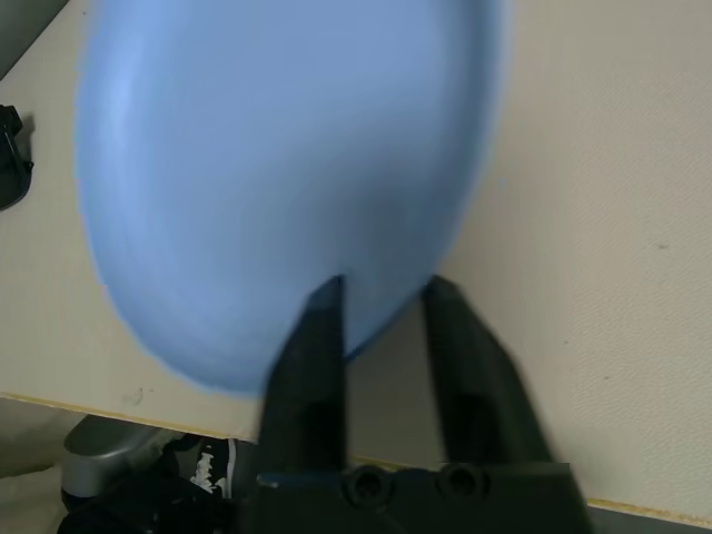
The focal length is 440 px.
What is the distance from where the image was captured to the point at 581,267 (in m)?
0.12

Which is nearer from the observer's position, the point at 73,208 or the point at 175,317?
the point at 175,317

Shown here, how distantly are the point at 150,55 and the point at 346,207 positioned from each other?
5.59 inches

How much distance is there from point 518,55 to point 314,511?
141 millimetres

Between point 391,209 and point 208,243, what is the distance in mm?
82

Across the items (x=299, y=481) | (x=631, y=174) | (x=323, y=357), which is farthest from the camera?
(x=631, y=174)

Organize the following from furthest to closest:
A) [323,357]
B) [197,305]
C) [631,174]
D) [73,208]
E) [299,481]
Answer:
1. [73,208]
2. [197,305]
3. [631,174]
4. [323,357]
5. [299,481]

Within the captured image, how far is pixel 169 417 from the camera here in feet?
0.66

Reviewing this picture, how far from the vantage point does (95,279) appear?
0.24m

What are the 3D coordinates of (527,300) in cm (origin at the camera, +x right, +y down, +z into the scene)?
(5.3, 1.0, 13.1)

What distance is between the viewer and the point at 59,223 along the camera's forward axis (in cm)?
26.3

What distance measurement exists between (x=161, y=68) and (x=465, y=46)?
14.7 centimetres

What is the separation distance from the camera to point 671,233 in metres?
0.12

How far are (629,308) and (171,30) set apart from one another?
0.22 metres

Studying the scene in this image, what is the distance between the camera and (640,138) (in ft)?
0.40

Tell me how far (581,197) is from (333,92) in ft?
0.29

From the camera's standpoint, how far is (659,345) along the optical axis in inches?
4.48

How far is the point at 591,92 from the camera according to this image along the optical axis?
0.13 m

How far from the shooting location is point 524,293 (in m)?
0.13

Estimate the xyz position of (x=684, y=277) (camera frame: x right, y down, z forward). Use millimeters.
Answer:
(87, 3, 113)

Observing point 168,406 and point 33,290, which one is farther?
point 33,290

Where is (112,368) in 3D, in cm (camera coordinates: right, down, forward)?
(-12.3, 5.3, 22.5)

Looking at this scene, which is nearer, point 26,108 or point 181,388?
point 181,388
